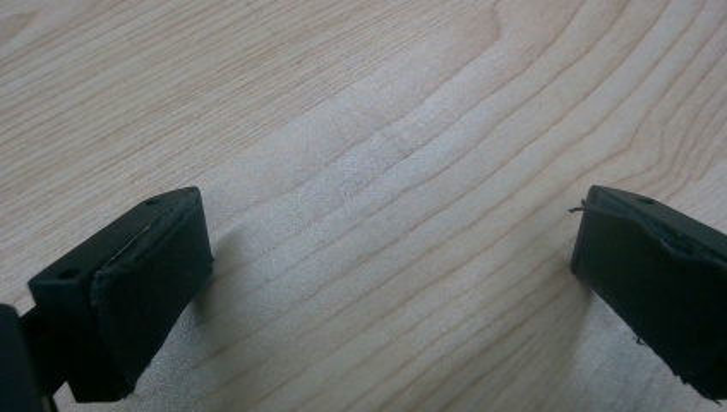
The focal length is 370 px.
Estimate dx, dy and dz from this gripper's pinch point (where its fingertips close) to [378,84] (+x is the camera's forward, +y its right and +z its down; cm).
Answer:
(0.8, -0.5, -4.1)

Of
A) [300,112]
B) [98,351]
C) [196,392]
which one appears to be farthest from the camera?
[300,112]

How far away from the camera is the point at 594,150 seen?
111 mm

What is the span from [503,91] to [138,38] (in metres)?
0.124

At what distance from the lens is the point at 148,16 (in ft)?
0.425

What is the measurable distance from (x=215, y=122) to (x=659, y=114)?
0.138 metres

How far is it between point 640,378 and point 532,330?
27mm

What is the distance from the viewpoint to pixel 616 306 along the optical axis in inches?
3.00

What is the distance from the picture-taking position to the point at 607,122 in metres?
0.114

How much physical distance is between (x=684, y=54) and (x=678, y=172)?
0.152 feet

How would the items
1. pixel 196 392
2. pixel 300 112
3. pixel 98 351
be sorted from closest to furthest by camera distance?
pixel 98 351
pixel 196 392
pixel 300 112

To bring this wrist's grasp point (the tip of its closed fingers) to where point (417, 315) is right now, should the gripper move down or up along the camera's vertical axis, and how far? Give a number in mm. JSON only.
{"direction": "down", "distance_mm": 26}

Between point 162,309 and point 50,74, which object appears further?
point 50,74

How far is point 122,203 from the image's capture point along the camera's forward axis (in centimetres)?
10.5

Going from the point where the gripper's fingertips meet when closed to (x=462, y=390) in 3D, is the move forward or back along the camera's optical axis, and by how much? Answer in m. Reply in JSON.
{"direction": "back", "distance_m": 0.023}

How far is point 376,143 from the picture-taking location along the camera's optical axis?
112mm

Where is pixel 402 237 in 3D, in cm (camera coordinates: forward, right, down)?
(10.2, 1.0, 0.9)

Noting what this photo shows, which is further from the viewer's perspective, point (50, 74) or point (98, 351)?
point (50, 74)

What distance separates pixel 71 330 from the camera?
0.053 metres

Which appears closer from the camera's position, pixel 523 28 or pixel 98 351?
pixel 98 351

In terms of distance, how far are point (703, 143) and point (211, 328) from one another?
151 millimetres

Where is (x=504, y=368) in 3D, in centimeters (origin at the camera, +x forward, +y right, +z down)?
(9.0, 3.4, 3.9)

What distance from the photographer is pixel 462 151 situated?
0.111 meters

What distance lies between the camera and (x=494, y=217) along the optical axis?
0.340ft

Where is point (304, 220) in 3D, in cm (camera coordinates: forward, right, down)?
(10.4, -1.6, 0.4)

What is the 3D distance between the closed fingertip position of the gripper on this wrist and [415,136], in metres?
0.024

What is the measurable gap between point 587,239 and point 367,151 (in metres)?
0.061
